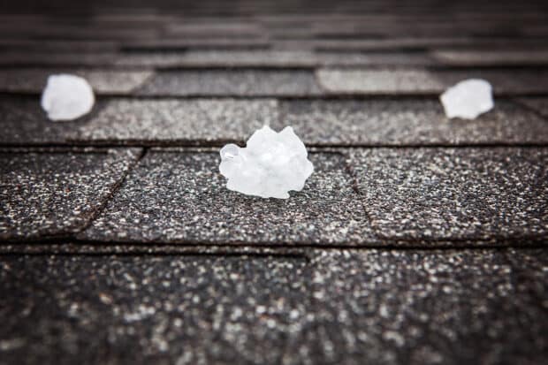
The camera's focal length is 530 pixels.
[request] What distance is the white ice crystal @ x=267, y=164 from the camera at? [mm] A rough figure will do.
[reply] 296
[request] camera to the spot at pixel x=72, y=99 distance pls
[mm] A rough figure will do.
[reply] 411
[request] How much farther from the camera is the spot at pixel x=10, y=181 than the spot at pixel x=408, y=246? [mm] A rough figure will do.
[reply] 53
